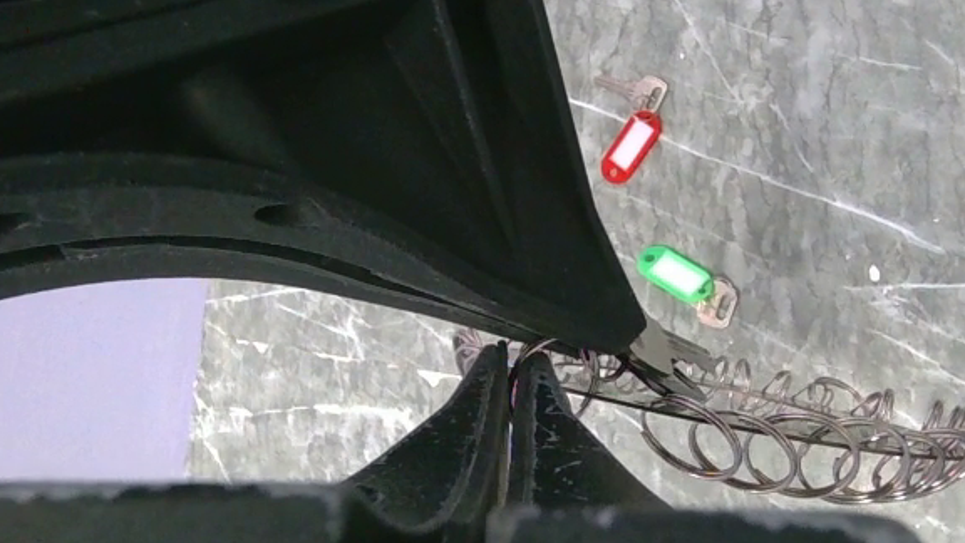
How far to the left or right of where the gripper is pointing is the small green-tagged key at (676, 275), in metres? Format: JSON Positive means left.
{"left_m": -0.076}

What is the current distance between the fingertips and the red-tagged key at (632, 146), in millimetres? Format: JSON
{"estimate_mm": 316}

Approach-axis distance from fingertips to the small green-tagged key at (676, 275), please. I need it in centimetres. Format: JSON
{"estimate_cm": 18.3}

